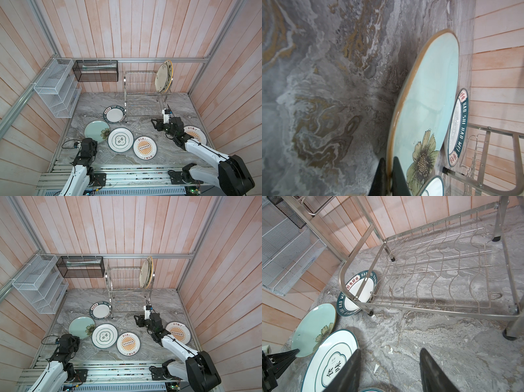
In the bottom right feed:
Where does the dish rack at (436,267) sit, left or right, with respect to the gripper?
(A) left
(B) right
(B)
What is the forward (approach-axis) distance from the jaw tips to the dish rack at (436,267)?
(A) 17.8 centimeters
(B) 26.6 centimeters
(B)
